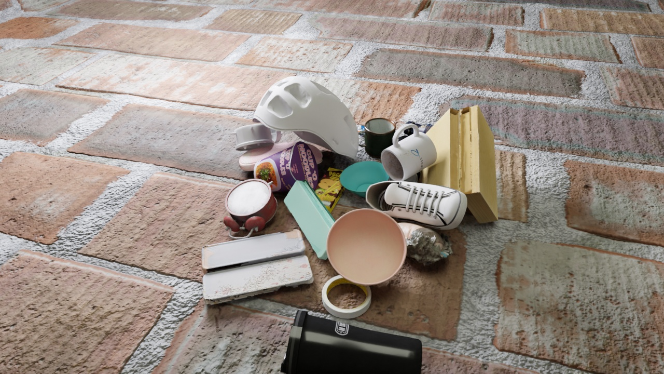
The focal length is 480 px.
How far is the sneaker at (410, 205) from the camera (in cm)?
100.3
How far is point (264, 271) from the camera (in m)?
0.948
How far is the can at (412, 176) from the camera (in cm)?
120.5
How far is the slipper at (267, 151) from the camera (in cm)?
125.3
